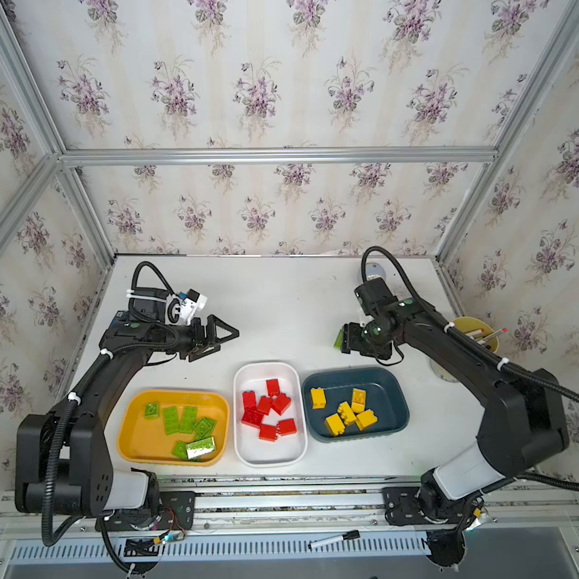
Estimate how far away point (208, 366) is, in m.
0.973
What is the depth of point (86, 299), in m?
1.139
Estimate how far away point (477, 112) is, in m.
0.931
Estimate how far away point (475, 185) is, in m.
1.068
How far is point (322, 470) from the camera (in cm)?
80.4
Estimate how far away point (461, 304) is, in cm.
118.3
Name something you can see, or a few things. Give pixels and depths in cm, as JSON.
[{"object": "long green lego brick", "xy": [171, 414], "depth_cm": 86.6}, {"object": "yellow plastic tray", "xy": [142, 439], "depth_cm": 83.3}, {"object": "white plastic tray", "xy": [270, 396], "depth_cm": 89.9}]
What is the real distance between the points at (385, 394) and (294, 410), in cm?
24.1
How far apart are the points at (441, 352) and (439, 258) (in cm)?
84.0
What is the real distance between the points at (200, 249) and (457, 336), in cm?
91.4
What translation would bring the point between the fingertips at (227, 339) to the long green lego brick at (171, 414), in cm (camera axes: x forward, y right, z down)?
5.9, -14.5, 19.2
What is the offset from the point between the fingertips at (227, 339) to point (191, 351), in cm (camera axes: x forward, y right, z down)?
-8.0, -6.7, 1.3
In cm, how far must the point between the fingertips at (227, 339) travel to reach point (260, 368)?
14.8
